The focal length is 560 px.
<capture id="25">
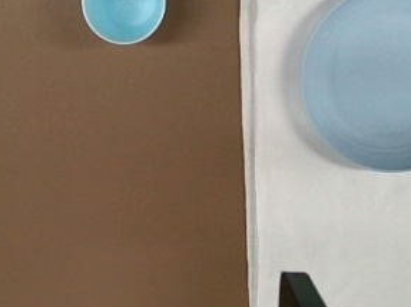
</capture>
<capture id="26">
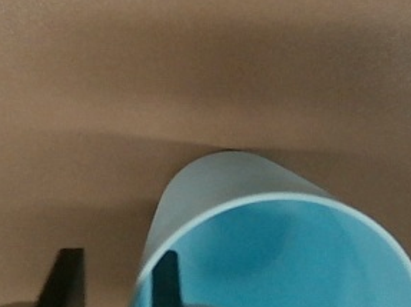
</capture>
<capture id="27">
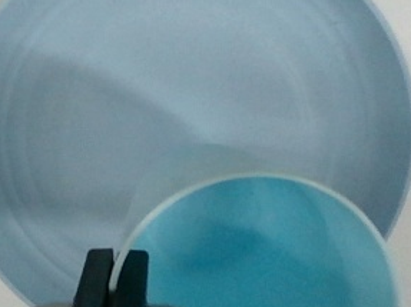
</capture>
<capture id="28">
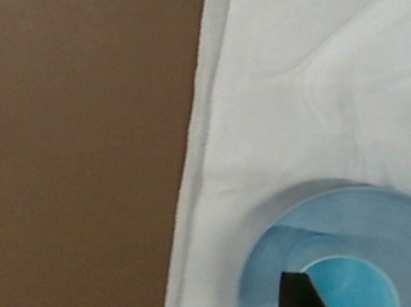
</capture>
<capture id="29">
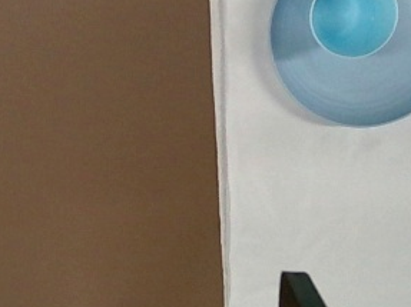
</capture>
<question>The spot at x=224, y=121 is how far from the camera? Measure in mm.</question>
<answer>Around 610 millimeters.</answer>
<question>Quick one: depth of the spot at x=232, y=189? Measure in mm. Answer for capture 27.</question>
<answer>232 millimeters, roughly.</answer>
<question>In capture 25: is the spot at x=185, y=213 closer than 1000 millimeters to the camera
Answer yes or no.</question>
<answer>Yes</answer>
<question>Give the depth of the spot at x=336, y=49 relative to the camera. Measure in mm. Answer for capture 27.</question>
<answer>Its depth is about 247 millimeters.</answer>
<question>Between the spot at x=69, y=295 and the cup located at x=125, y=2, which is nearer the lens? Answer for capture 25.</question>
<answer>The cup located at x=125, y=2.</answer>
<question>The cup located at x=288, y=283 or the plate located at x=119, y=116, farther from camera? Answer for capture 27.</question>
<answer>I think the plate.</answer>
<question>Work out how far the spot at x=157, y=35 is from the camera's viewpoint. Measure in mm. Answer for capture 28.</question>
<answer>I'd estimate 455 millimeters.</answer>
